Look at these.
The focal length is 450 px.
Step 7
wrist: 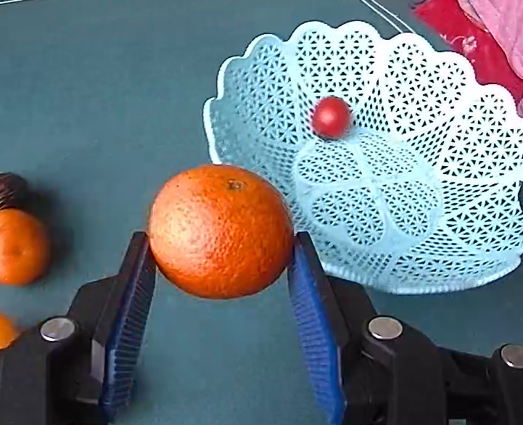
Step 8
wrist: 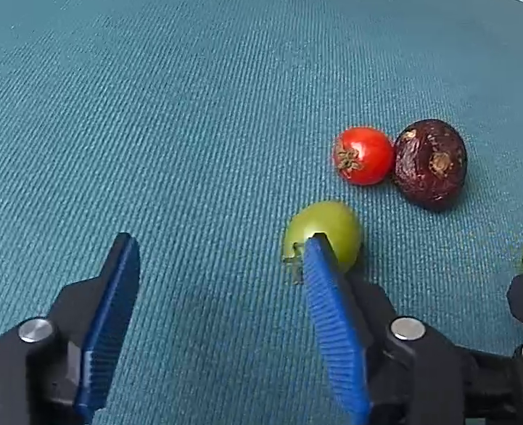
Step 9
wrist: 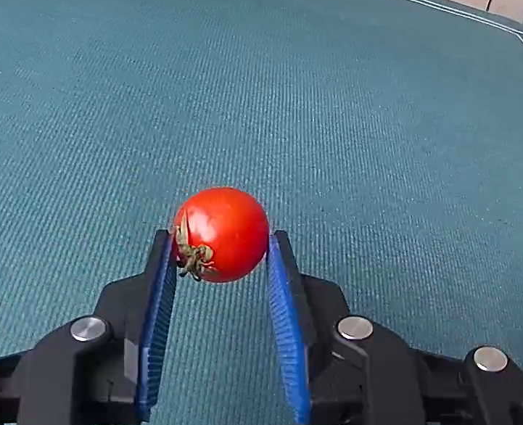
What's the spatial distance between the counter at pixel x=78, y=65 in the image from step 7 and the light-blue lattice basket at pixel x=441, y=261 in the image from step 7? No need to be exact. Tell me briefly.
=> About 31 centimetres, straight-line.
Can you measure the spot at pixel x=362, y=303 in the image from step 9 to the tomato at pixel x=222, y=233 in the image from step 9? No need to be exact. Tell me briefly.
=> Best guess: 10 centimetres.
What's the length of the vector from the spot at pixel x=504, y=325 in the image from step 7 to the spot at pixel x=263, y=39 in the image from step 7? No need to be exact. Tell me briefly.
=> My estimate is 24 centimetres.
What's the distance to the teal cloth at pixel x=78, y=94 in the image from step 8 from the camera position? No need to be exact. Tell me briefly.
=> I'd say 20 centimetres.
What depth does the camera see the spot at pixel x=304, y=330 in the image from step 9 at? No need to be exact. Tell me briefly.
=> Approximately 9 centimetres.
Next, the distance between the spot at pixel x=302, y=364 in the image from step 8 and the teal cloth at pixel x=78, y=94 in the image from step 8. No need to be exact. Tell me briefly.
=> Around 16 centimetres.
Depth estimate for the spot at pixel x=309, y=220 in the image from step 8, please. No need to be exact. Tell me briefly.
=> It's about 16 centimetres away.
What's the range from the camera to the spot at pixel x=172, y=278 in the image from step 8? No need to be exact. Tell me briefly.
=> Roughly 16 centimetres from the viewpoint.
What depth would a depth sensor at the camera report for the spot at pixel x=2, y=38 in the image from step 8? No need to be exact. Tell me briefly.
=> Around 20 centimetres.
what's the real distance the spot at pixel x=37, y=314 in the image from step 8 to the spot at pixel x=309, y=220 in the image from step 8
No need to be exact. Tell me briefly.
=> 10 centimetres
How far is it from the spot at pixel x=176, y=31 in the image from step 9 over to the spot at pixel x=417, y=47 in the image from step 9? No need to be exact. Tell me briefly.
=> About 22 centimetres, straight-line.
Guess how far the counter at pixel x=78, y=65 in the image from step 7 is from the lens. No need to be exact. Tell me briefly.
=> Depth: 33 centimetres.
